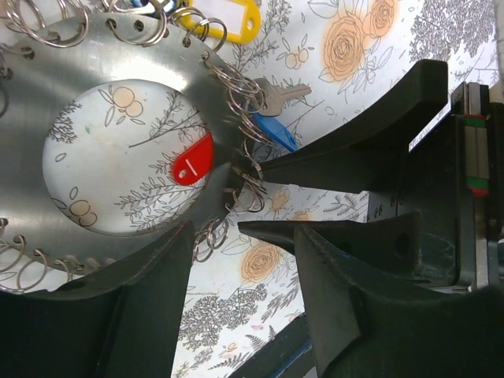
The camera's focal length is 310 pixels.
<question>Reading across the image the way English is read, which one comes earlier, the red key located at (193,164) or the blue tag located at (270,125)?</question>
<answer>the red key</answer>
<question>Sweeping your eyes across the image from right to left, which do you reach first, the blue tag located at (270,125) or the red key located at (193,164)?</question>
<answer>the blue tag</answer>
